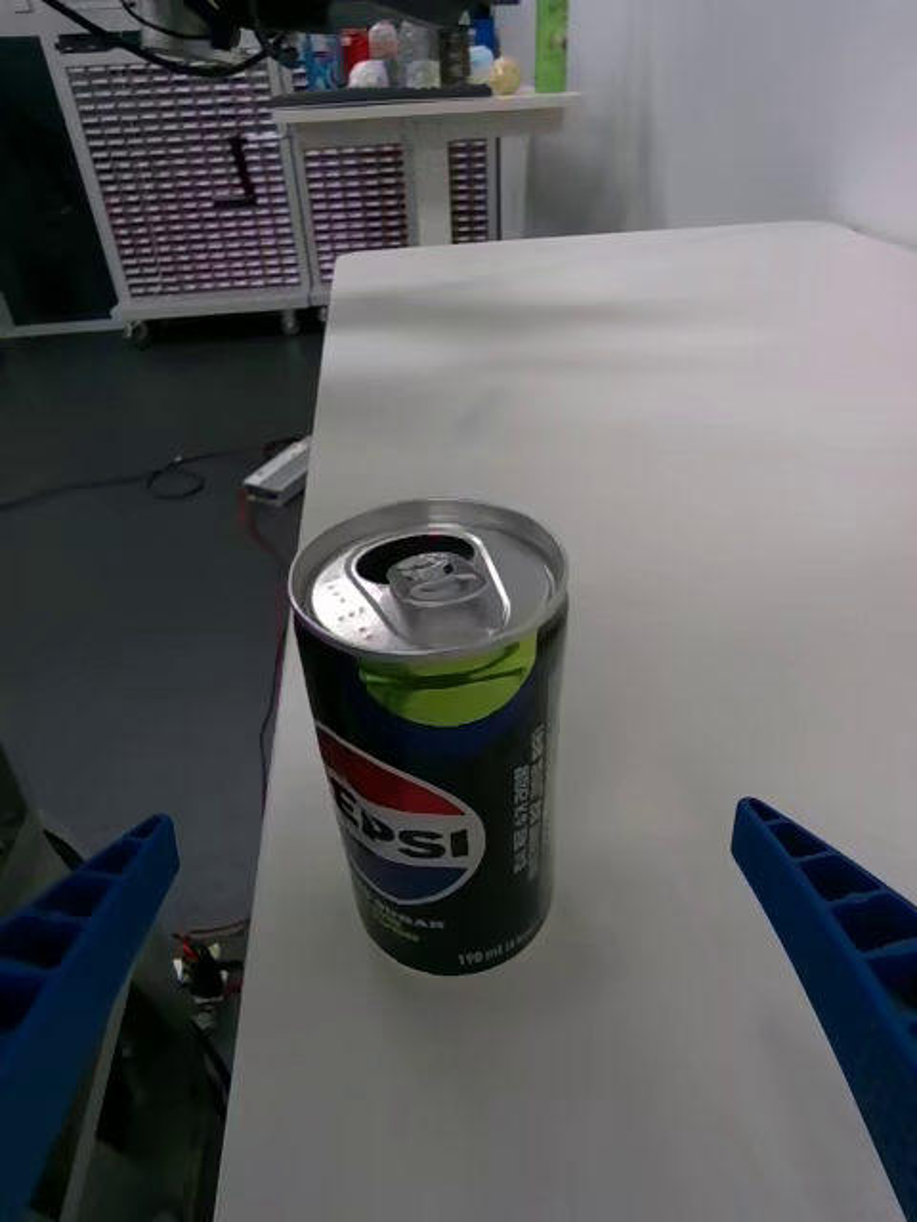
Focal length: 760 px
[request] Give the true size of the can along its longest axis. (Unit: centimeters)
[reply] Around 11.2 cm, longest side.
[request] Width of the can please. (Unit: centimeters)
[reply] Just about 4.6 cm.
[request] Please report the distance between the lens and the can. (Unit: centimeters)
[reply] It's roughly 13.1 cm from the lens.
